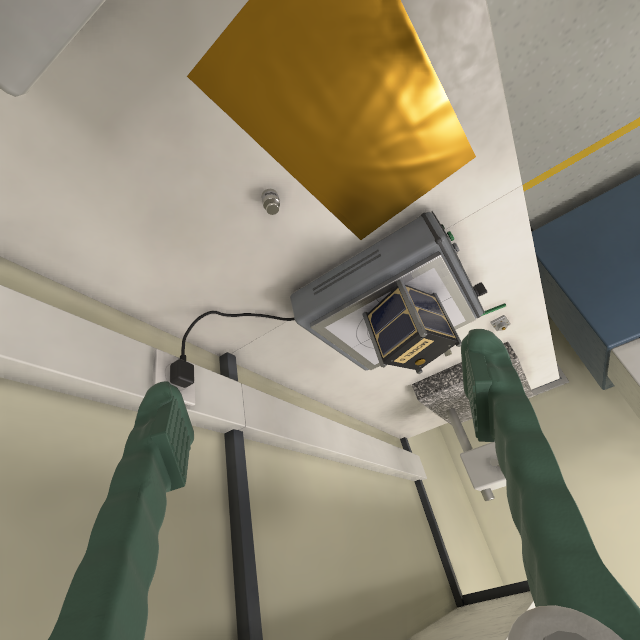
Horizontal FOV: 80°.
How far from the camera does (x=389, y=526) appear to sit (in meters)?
1.207

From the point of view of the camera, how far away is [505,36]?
1.261m

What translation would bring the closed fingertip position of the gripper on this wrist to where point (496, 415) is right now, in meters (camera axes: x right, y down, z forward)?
(0.054, -0.001, -0.057)

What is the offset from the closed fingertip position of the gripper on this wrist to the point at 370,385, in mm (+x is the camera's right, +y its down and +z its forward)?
(156, 173, 1003)

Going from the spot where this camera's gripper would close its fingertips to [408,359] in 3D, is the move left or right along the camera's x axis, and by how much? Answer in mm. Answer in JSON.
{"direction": "right", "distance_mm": 149}

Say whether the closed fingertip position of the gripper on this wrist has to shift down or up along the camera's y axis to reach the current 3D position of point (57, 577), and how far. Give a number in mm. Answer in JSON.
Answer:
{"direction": "down", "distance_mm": 262}

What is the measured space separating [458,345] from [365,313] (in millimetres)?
167

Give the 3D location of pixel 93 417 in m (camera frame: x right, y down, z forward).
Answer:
(-0.332, 0.143, 0.554)

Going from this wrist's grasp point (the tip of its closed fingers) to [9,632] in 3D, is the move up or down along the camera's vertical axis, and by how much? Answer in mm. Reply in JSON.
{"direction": "down", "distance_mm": 281}

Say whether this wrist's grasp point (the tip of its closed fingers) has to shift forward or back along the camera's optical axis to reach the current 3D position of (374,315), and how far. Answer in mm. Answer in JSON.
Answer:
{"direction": "forward", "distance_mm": 493}

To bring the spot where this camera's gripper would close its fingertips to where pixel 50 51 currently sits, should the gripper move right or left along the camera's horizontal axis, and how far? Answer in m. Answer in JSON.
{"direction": "left", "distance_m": 0.176}

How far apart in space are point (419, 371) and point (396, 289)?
0.513 ft

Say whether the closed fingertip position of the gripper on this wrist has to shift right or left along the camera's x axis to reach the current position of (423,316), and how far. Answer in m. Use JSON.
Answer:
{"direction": "right", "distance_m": 0.165}

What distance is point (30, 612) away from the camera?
15.62 inches

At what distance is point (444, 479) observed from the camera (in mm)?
2040

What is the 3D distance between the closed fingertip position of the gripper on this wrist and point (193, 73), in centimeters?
41.2

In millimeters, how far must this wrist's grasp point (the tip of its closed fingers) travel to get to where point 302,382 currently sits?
903

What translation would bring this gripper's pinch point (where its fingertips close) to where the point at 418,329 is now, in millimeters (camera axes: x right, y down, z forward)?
(150, -16, 405)

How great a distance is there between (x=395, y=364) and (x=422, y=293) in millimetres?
132

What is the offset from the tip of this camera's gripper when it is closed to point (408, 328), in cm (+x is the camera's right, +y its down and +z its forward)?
(13.9, -1.7, 42.4)
